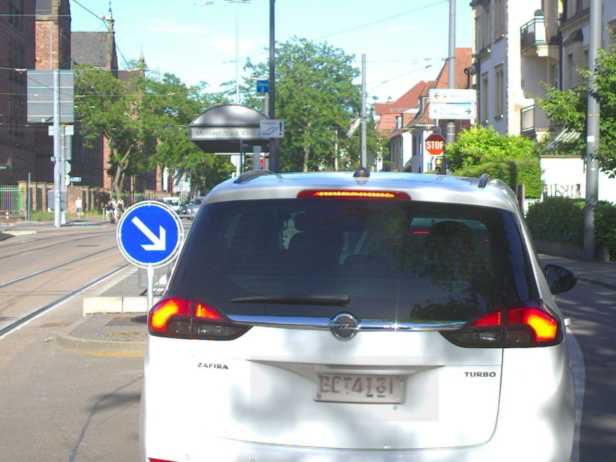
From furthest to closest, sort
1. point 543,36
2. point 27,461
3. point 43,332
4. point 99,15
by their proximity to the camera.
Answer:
1. point 543,36
2. point 99,15
3. point 43,332
4. point 27,461

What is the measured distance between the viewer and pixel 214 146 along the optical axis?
116 feet

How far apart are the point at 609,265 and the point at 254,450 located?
2709cm

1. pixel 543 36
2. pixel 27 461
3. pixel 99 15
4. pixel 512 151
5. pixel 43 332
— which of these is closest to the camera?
pixel 27 461

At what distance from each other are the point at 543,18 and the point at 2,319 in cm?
5061

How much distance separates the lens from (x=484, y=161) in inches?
2225

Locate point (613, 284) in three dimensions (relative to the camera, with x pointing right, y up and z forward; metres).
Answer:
(5.50, -0.95, 27.43)

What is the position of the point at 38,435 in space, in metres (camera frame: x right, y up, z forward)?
(-1.73, -1.30, 9.88)

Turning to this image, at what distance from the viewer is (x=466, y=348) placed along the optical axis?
18.9 ft

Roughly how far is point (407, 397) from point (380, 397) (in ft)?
0.40

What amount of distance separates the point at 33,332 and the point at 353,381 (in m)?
11.6

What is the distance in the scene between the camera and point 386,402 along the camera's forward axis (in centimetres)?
584

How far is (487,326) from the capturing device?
227 inches

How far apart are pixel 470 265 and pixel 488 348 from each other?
1.15 ft

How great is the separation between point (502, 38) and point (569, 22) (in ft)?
27.3

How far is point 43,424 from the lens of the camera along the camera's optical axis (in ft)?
33.5

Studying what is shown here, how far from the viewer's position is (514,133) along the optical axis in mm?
68609

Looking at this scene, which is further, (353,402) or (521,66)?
(521,66)

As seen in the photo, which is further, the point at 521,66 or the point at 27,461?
the point at 521,66

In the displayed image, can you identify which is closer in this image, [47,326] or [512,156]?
[47,326]

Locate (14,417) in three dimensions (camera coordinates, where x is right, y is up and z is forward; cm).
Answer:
(-202, -128, 1058)

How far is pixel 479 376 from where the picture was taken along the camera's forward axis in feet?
19.0

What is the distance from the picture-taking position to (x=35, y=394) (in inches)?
468
